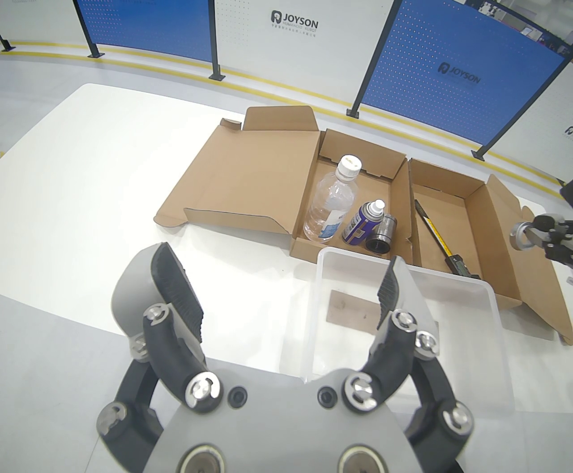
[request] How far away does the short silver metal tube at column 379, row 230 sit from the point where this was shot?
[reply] 41.7 centimeters
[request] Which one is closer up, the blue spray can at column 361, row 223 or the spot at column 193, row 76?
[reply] the blue spray can at column 361, row 223
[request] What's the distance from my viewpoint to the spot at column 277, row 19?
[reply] 170.5 centimeters
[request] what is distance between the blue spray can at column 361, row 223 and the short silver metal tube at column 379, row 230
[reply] 6.0 centimeters
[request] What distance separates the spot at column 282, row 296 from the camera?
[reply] 37.9 centimeters
